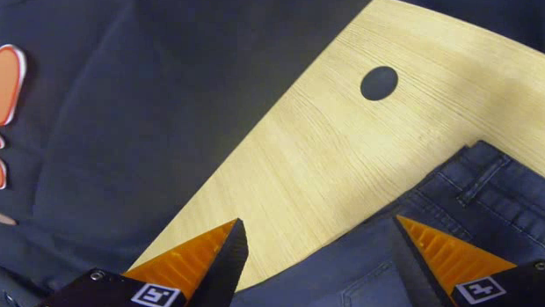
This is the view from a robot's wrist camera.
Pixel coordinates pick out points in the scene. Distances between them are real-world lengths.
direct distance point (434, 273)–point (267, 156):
358 millimetres
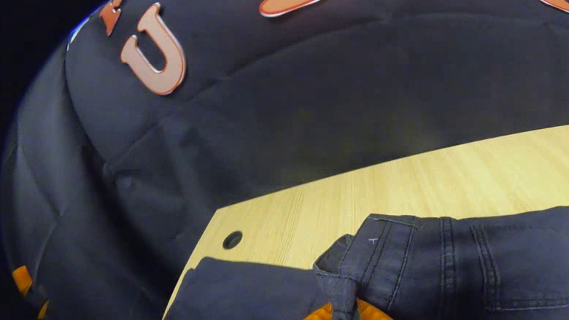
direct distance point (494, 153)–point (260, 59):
476 millimetres
